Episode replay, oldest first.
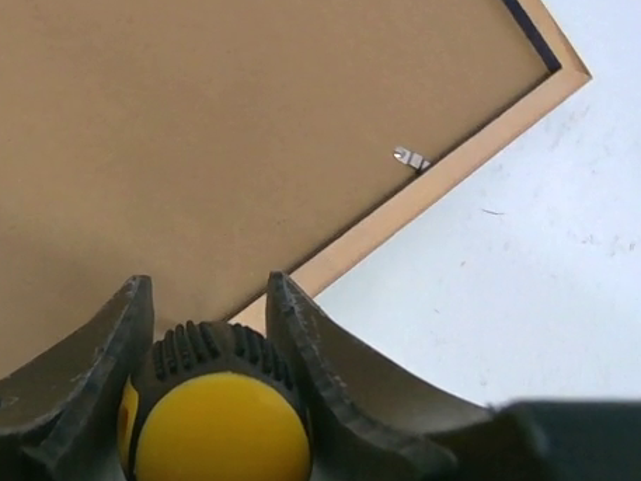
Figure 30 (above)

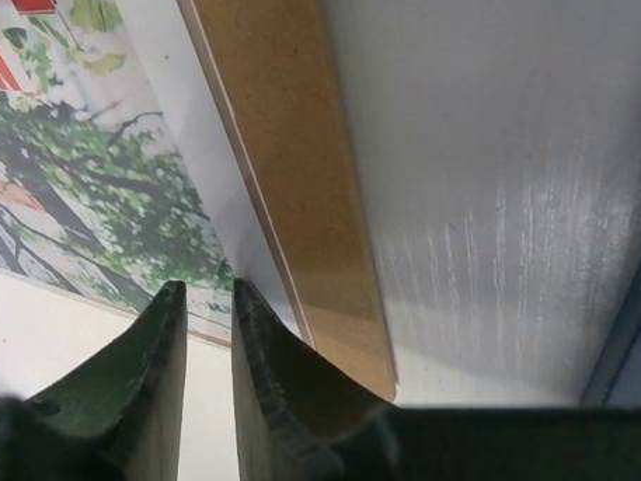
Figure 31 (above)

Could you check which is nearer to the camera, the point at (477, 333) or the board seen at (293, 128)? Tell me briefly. the board seen at (293, 128)
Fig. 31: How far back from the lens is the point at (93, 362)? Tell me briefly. Somewhere near 88 millimetres.
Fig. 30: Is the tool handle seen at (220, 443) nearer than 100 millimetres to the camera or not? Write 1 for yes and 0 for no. 1
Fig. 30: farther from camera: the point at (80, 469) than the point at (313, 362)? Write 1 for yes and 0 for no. 0
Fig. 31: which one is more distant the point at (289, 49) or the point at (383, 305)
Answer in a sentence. I'd go with the point at (383, 305).
